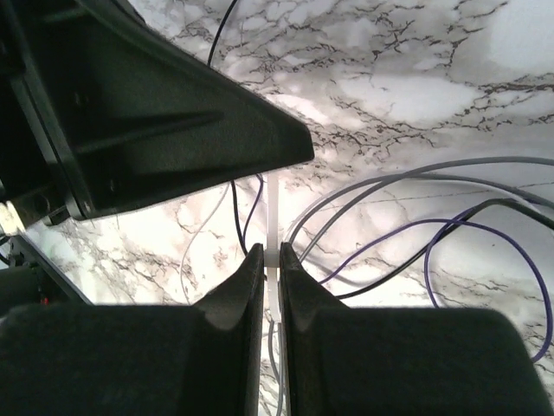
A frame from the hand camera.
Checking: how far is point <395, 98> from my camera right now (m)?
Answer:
I'd say 0.192 metres.
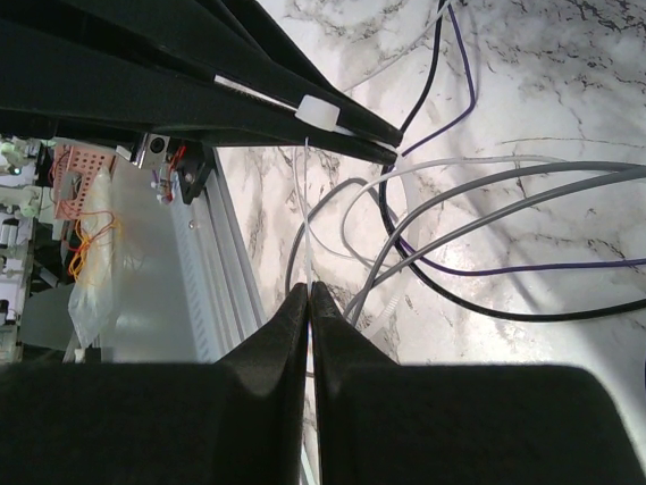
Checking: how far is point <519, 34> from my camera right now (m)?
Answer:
I'd say 0.191 metres.
